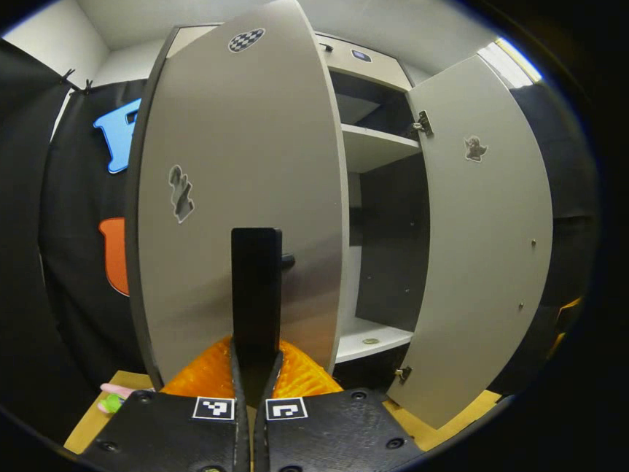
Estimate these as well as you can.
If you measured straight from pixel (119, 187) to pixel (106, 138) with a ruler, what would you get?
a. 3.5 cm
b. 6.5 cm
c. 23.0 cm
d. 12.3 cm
d
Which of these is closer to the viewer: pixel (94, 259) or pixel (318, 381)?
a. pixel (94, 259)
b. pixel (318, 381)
b
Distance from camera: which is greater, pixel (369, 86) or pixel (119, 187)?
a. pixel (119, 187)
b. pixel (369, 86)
a
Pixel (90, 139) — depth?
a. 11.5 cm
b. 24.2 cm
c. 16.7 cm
b
